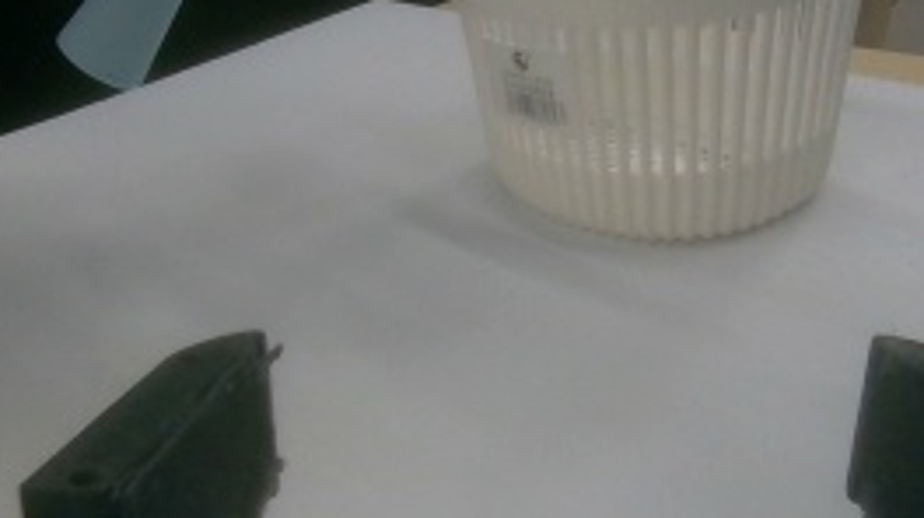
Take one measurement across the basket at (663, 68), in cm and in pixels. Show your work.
True size ≈ 13.7 cm
Edges: (470, 71), (845, 71)
Size in the image = 845 - 470 = 375 px
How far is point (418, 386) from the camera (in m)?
0.246
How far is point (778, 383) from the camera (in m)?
0.226
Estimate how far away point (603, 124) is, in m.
0.268
